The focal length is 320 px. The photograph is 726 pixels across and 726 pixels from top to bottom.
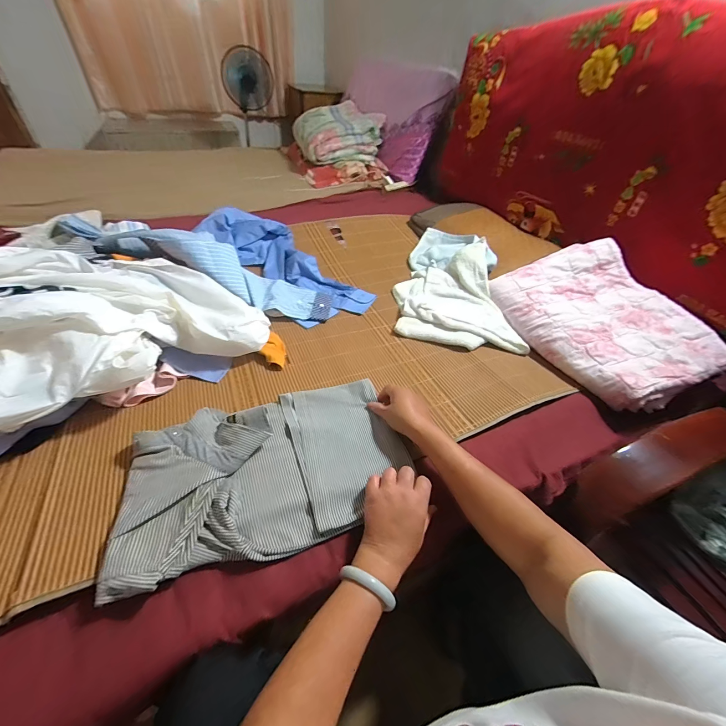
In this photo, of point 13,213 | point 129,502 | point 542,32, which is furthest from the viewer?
point 13,213

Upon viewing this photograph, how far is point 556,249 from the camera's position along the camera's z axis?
0.971 metres

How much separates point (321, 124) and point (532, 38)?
1.031m

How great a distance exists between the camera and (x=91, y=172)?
1.375 m

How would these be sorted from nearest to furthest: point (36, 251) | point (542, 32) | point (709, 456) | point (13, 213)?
point (709, 456)
point (36, 251)
point (542, 32)
point (13, 213)

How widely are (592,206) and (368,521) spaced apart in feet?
3.675

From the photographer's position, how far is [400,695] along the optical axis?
54.2cm

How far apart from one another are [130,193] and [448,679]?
1915 millimetres

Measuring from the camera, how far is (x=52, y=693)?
0.322 metres

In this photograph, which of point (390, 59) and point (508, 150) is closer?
point (508, 150)

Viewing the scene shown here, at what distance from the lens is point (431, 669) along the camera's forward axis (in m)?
0.545

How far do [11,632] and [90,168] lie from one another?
1751 millimetres

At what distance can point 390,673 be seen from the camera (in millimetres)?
560

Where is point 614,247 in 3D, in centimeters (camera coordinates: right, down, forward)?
(66.0, -30.3, 84.2)

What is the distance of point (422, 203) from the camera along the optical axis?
1444mm

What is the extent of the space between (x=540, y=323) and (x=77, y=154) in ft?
7.068

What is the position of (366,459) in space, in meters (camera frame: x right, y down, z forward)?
(0.005, 0.159, 0.527)

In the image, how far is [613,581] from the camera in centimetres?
30.0

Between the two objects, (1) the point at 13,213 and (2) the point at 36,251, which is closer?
(2) the point at 36,251

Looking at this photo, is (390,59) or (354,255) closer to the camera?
(354,255)

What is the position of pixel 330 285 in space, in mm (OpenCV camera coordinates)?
(-96, -227, 933)

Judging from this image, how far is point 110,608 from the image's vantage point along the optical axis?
370mm

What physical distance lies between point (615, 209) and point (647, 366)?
0.500 meters
